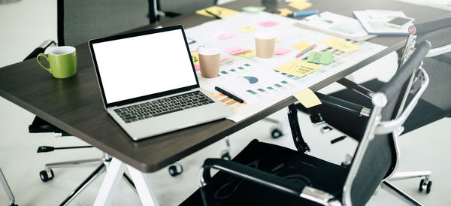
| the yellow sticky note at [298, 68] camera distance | 1.92 metres |
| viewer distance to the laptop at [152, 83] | 1.72 metres |
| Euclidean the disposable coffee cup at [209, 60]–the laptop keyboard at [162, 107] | 0.24 metres |
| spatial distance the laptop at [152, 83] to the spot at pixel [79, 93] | 0.22 metres |
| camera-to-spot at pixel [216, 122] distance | 1.62 metres |
